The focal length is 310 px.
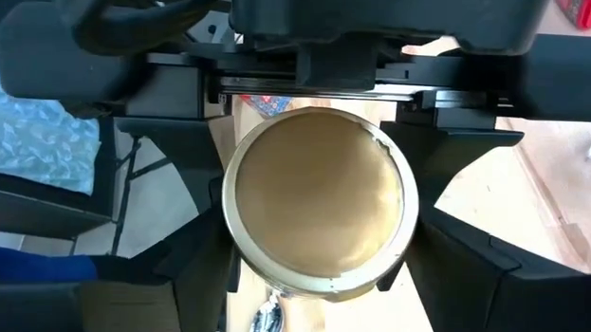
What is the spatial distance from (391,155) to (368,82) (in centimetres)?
2.4

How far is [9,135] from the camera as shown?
1.80 meters

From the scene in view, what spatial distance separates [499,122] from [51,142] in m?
2.48

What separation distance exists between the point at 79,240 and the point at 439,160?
278.3 cm

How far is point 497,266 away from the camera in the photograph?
0.202 feet

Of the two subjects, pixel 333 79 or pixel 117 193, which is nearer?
pixel 333 79

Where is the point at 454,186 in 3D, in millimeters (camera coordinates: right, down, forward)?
(165, 21, 319)

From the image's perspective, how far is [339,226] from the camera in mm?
88

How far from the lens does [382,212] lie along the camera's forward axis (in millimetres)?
90

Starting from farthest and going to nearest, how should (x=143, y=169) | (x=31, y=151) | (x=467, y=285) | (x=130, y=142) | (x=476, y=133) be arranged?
(x=130, y=142), (x=143, y=169), (x=31, y=151), (x=476, y=133), (x=467, y=285)

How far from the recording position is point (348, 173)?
0.311 feet

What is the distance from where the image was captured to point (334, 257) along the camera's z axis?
84 mm

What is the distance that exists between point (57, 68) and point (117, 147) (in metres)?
2.88

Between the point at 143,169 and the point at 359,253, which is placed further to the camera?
the point at 143,169

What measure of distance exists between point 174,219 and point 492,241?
76.21 inches

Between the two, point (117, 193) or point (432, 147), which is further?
point (117, 193)

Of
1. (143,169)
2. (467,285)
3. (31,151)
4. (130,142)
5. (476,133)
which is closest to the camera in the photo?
(467,285)

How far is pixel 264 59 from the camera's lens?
3.82 inches

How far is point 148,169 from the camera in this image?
2186mm

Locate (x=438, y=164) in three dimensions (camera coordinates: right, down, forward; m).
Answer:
(0.049, -0.001, 0.106)

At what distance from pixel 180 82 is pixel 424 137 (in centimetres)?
8.3

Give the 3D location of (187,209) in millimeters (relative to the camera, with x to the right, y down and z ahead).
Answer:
(-631, 251, 1796)

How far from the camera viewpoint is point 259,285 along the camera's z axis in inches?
15.45
